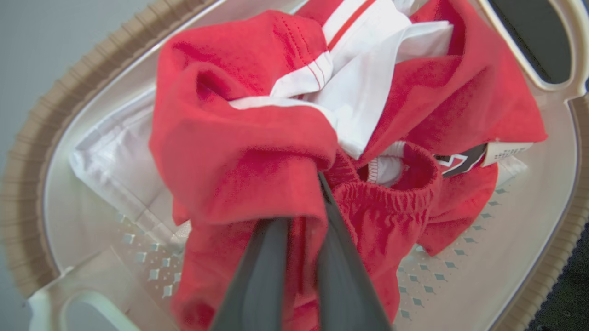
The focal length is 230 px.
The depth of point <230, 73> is 10.4 centimeters.
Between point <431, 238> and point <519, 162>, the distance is 9.5 centimeters.
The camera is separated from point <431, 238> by 18.3 centimeters.
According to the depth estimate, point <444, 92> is 11.1 centimeters from the camera.
